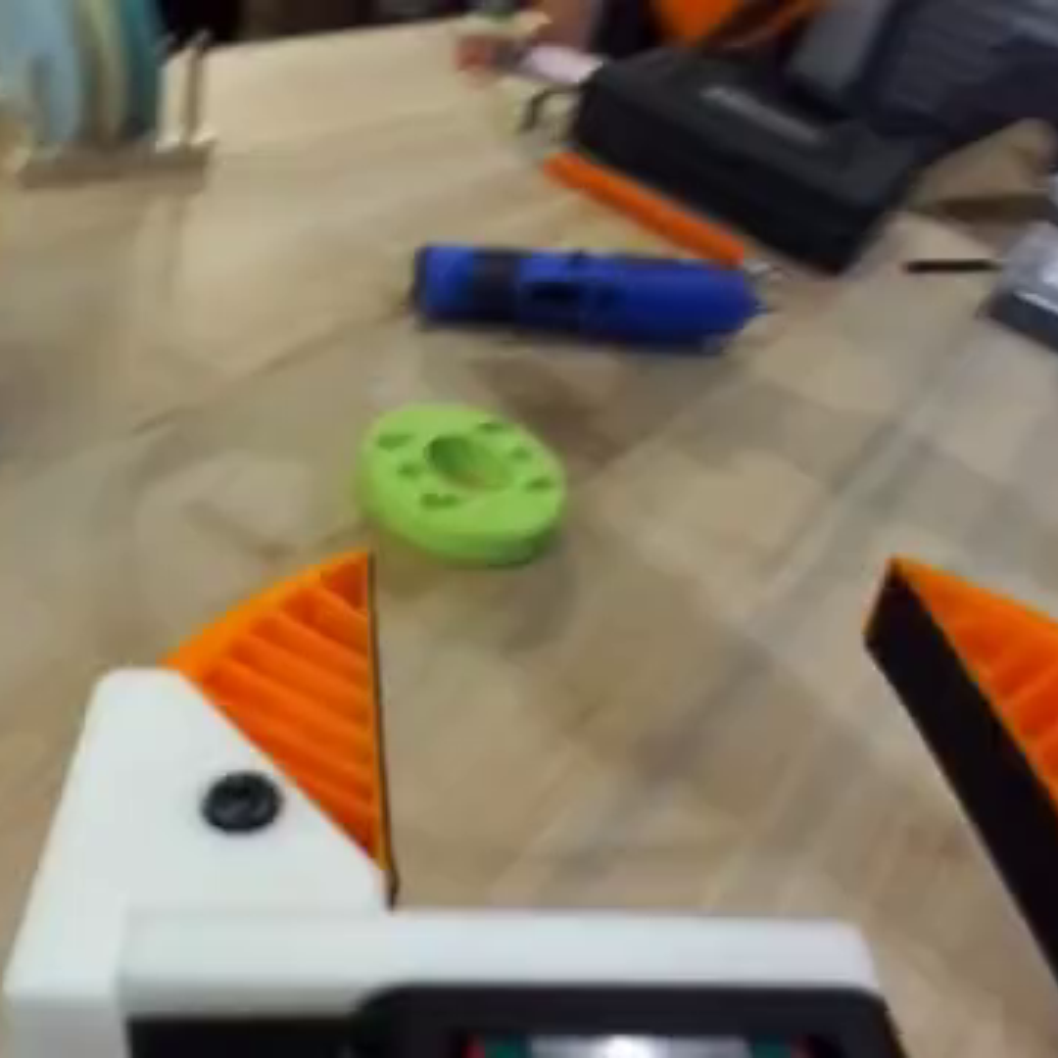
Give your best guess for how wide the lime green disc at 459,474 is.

~8.6 centimeters.

